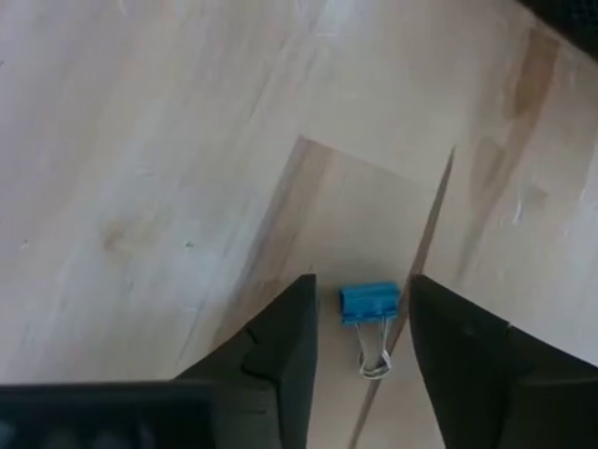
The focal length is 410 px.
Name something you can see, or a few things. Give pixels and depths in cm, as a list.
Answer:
- small blue binder clip (369, 303): 10.5 cm

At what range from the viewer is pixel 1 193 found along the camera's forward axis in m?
0.11

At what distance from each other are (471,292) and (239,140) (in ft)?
0.26

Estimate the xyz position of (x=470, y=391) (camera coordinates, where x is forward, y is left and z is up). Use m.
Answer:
(0.070, -0.031, -0.030)

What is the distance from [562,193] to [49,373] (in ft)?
0.49

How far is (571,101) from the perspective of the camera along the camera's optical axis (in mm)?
120

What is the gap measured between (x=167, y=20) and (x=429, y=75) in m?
0.08

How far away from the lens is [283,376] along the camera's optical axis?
60 mm

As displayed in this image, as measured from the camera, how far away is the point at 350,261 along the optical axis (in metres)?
0.11

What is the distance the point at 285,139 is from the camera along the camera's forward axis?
115mm

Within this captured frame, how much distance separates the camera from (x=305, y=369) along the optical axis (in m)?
0.08

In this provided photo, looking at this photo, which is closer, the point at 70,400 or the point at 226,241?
the point at 70,400

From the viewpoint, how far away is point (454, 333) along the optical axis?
0.250ft

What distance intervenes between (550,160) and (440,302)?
0.07 metres

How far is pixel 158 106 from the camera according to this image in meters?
0.11

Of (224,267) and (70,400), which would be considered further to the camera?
(224,267)

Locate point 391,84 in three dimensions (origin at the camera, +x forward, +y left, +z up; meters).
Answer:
(0.118, -0.028, 0.042)
